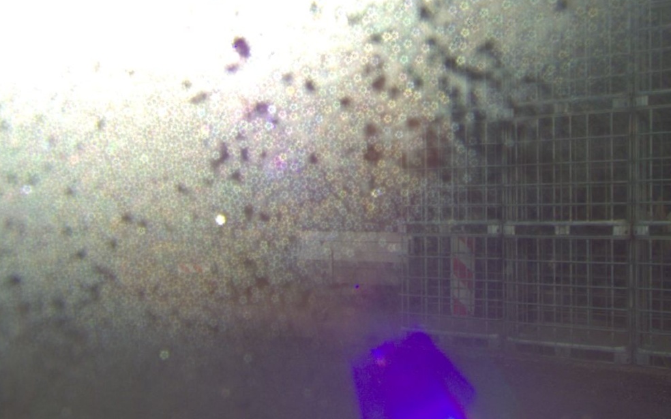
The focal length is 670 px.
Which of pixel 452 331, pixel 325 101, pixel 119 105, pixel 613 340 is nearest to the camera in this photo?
pixel 613 340

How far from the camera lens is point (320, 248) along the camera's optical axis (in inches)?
387

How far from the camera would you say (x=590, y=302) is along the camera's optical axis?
760 centimetres

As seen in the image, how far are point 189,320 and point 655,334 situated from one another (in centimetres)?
564

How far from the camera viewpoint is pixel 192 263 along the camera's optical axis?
10.3 meters

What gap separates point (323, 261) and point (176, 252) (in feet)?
8.52

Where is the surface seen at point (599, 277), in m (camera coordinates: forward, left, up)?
(7.29, -2.83, -0.71)

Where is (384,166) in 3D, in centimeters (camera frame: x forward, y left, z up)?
(2364, -171, 146)

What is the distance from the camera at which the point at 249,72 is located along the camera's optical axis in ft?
55.6

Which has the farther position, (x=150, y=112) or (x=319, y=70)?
(x=150, y=112)

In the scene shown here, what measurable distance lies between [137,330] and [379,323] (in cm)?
312

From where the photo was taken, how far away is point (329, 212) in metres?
13.7

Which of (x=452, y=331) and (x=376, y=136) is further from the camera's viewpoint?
(x=376, y=136)

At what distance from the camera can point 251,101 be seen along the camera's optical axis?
64.1 feet

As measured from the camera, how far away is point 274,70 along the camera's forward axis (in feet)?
54.9

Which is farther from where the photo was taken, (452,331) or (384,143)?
(384,143)

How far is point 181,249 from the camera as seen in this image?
36.1ft

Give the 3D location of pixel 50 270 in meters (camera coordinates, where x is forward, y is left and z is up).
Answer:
(12.86, 5.55, -1.13)

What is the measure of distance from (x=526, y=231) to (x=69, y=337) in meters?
5.48

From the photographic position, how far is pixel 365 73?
16574 mm

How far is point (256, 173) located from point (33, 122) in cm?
1333

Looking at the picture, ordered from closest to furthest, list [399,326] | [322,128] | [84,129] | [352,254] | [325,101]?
[399,326]
[352,254]
[325,101]
[322,128]
[84,129]

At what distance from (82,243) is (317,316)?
591 cm
